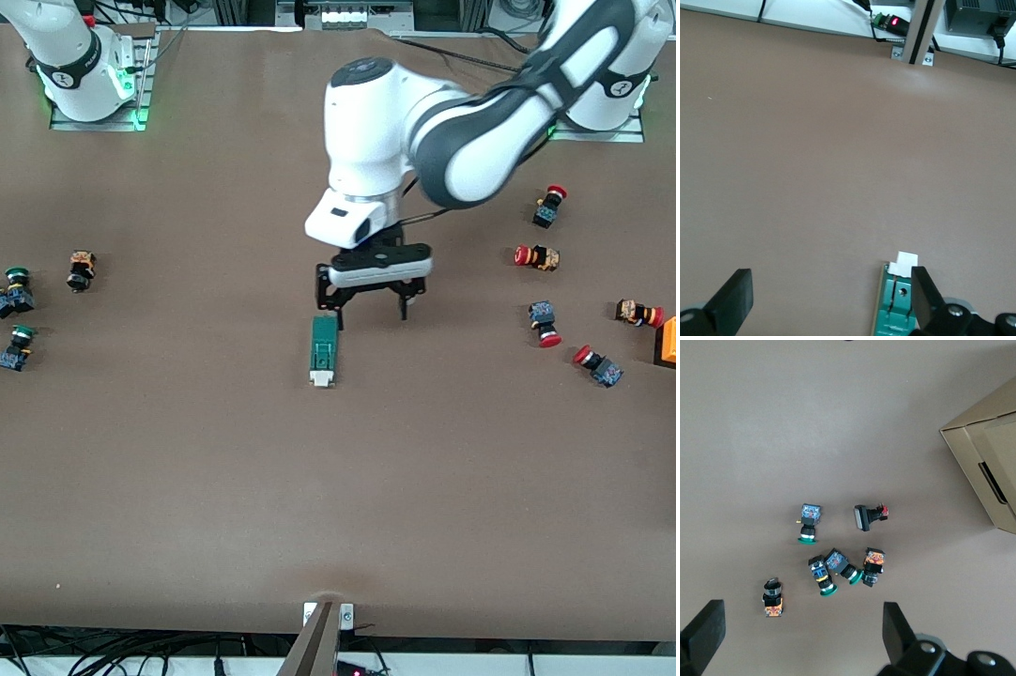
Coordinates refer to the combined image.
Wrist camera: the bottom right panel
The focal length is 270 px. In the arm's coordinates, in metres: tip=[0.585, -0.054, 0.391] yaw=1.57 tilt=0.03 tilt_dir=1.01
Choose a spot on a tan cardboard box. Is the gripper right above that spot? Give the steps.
Tan cardboard box: pixel (1008, 463)
Where the gripper would land: (812, 515)
Gap right in the image ≈ 0.294 m
Gap up in the image ≈ 0.092 m
Image right, in the arm's axes = (cos(yaw), sin(yaw)) = (cos(1.57), sin(1.57)) = (0.001, 1.000)
Image up, in the arm's axes = (-sin(yaw), cos(yaw)) = (-1.000, 0.001)
Move = gap right × image right + gap up × image up = 0.294 × (0.001, 1.000) + 0.092 × (-1.000, 0.001) = (-0.092, 0.294) m
Target = tip + move = (0.585, -0.054) + (-0.092, 0.294) = (0.493, 0.240) m
Length of the move = √((-0.092)² + 0.294²) = 0.308 m
Lined up (within 0.02 m)? 0.308 ≥ 0.02, so no
